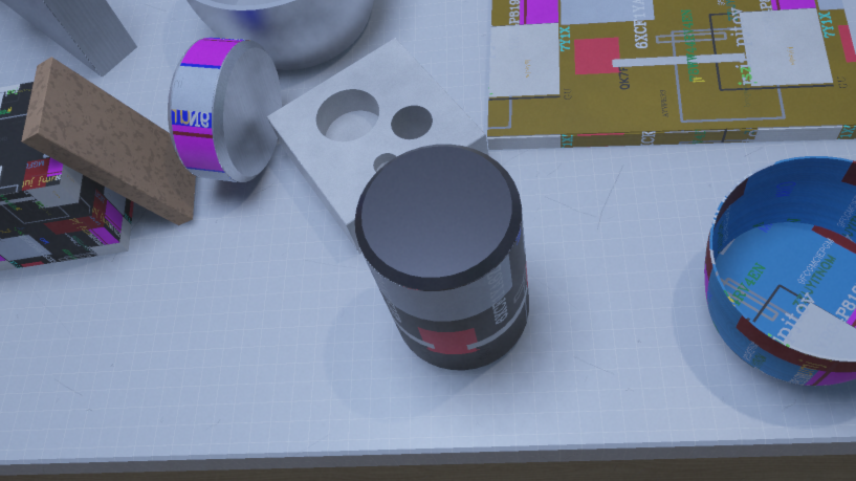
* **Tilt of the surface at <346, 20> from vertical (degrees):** 13
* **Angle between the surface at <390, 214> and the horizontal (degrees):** 0
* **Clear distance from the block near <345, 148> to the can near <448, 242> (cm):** 3
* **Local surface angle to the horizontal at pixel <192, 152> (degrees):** 72
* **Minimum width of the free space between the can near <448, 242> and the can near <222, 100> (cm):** 11
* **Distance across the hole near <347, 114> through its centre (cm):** 4
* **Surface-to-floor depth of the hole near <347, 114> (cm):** 2
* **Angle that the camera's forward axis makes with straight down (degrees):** 29
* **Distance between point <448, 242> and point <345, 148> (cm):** 15
